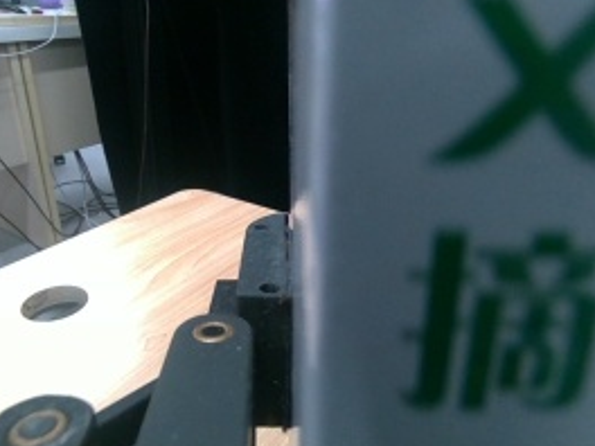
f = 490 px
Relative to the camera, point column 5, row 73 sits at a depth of 1.344 meters.
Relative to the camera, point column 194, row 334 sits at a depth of 0.081 meters.
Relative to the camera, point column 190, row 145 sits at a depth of 1.566 meters.
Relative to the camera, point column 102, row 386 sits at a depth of 0.303 meters.
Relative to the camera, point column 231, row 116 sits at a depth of 1.589 meters.
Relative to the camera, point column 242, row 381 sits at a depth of 0.070 meters.
